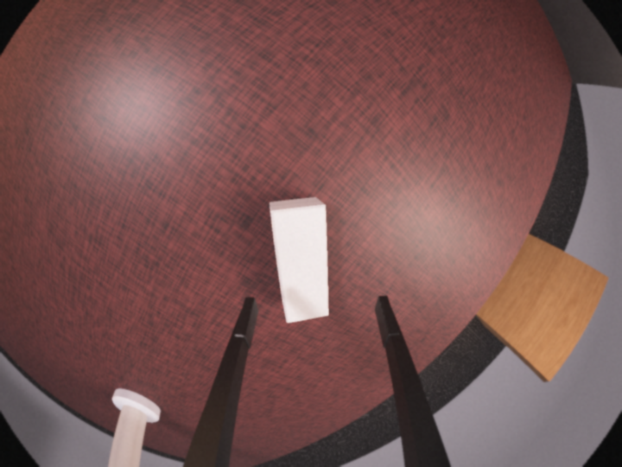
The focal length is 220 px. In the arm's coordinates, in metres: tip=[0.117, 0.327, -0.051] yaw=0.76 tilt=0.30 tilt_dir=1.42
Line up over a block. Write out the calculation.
Block: at (301, 257)
Spot straight below the gripper: (302, 270)
Error right in the picture ≈ 0.000 m
Error up in the picture ≈ 0.010 m
Picture right, in the arm's axes = (cos(yaw), sin(yaw)) = (cos(0.76), sin(0.76)) = (0.725, 0.689)
Picture up, in the arm's axes = (-sin(yaw), cos(yaw)) = (-0.689, 0.725)
Move = error right × picture right + error up × picture up = 0.000 × (0.725, 0.689) + 0.010 × (-0.689, 0.725) = (-0.007, 0.007) m
Target = tip + move = (0.117, 0.327) + (-0.007, 0.007) = (0.110, 0.334) m
Distance to move = √((-0.007)² + 0.007²) = 0.010 m
Lined up before moving (within 0.02 m)? 0.010 < 0.02, so yes
